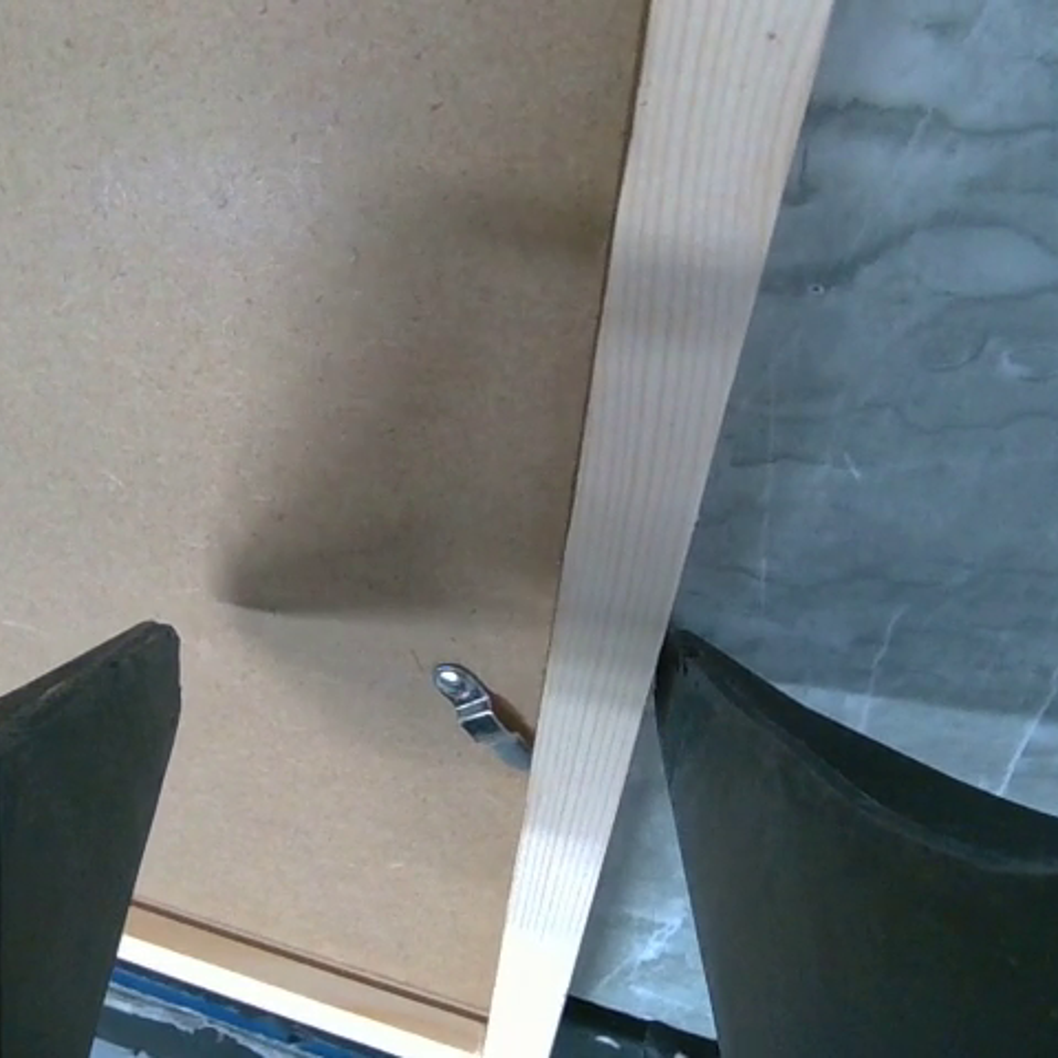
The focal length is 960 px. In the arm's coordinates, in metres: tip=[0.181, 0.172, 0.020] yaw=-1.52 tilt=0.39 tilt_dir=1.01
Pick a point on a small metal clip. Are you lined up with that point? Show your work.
Small metal clip: pixel (492, 726)
Spot straight below the gripper: (434, 602)
Offset right in the image ≈ 0.011 m
Offset up in the image ≈ -0.027 m
Image right, in the arm's axes = (cos(yaw), sin(yaw)) = (cos(-1.52), sin(-1.52)) = (0.051, -0.999)
Image up, in the arm's axes = (-sin(yaw), cos(yaw)) = (0.999, 0.051)
Move = offset right · image right + offset up · image up = 0.011 · (0.051, -0.999) + (-0.027) · (0.999, 0.051) = (-0.026, -0.012) m
New position = tip + move = (0.181, 0.172) + (-0.026, -0.012) = (0.155, 0.160) m
Length of the move = √((-0.026)² + (-0.012)²) = 0.029 m
Lined up (within 0.02 m)? 0.029 ≥ 0.02, so no
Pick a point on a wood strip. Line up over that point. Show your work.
Wood strip: pixel (732, 49)
Spot straight below the gripper: (434, 602)
Offset right in the image ≈ 0.034 m
Offset up in the image ≈ 0.086 m
Image right, in the arm's axes = (cos(yaw), sin(yaw)) = (cos(-1.52), sin(-1.52)) = (0.051, -0.999)
Image up, in the arm's axes = (-sin(yaw), cos(yaw)) = (0.999, 0.051)
Move = offset right · image right + offset up · image up = 0.034 · (0.051, -0.999) + 0.086 · (0.999, 0.051) = (0.088, -0.030) m
New position = tip + move = (0.181, 0.172) + (0.088, -0.030) = (0.269, 0.142) m
Length of the move = √(0.088² + (-0.030)²) = 0.093 m
Lined up to begin with (within 0.02 m)? 0.093 ≥ 0.02, so no
